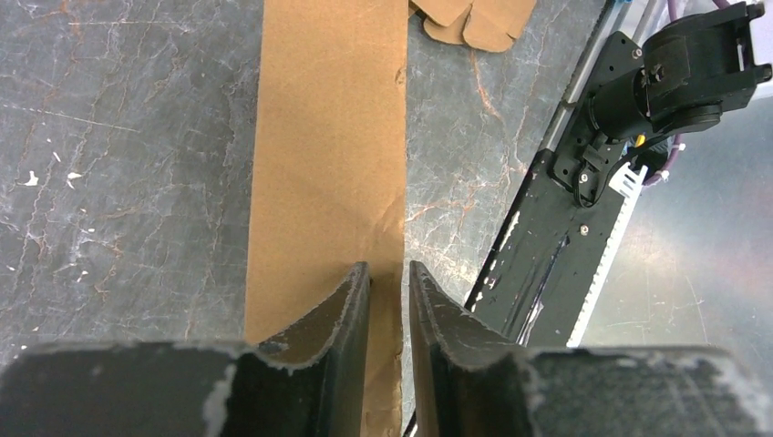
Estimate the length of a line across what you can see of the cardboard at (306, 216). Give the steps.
Physical span ~ 6.0 cm
Endpoints: (251, 215), (403, 218)
Span in pixels = sqrt((403 - 251)**2 + (218 - 215)**2) = 152 px
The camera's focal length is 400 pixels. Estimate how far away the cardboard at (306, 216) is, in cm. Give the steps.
Distance = focal length * physical span / span in pixels = 400 * 6.0 / 152 = 15.8 cm
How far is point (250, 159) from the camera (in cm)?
32.6
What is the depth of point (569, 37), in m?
0.43
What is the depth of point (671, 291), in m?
0.45
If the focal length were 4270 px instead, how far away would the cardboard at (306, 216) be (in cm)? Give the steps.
Distance = focal length * physical span / span in pixels = 4270 * 6.0 / 152 = 168.6 cm
